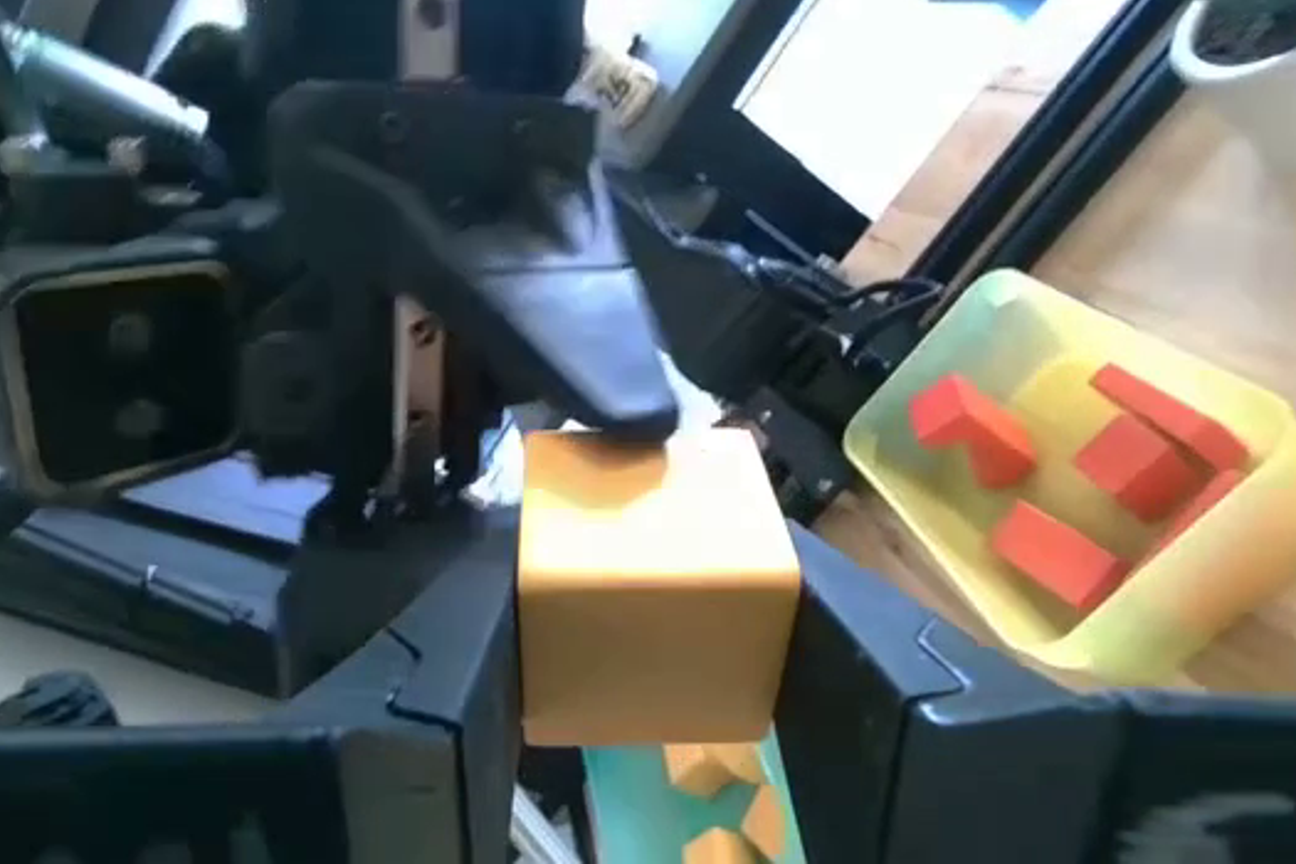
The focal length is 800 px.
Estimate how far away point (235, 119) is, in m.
0.15
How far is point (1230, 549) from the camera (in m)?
0.29
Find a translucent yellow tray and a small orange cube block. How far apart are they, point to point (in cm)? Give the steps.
Translucent yellow tray: pixel (1018, 336), depth ≈ 43.1 cm
Small orange cube block: pixel (1131, 465), depth ≈ 34.3 cm
Difference across the image ≈ 6.5 cm
Depth difference = 43.1 − 34.3 = 8.8 cm
Total distance = √(difference across the image² + depth difference²) = √(6.5² + 8.8²) = 10.9 cm
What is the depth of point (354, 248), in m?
0.14
